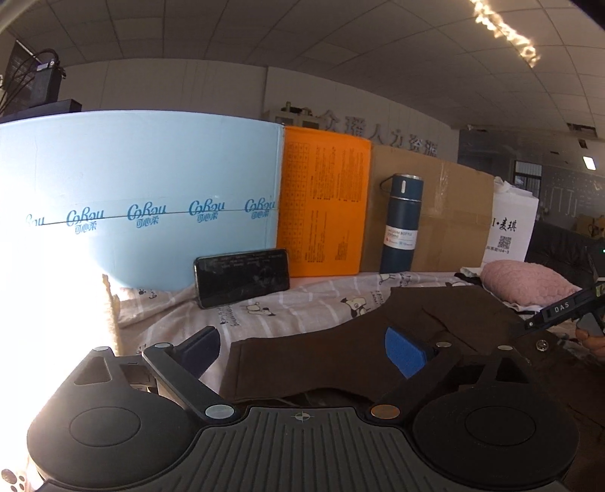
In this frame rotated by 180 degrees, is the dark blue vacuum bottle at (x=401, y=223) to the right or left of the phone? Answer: left
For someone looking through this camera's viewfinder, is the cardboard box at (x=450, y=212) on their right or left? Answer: right
